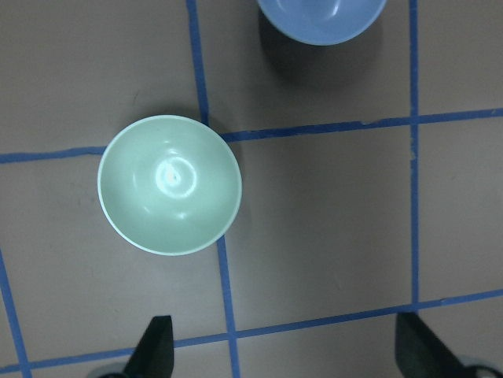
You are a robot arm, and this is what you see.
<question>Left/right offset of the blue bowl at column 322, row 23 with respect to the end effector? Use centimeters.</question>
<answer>Close to 5.8 cm to the right.</answer>
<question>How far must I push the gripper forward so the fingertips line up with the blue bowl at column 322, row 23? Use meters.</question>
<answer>About 0.250 m, forward only.</answer>
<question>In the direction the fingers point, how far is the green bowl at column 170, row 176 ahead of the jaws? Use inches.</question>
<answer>Around 9.7 in forward.</answer>
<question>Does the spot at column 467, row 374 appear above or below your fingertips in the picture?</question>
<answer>In the picture, the spot at column 467, row 374 is below the fingertips.</answer>
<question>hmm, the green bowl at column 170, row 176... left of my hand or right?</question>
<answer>Left, that's it.</answer>
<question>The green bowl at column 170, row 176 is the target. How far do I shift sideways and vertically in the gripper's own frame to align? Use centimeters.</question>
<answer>You'd move 10.6 cm to the left and 4.5 cm up.</answer>
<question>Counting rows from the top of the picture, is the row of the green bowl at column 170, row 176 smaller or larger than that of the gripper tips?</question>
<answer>The row number is smaller for the green bowl at column 170, row 176.</answer>
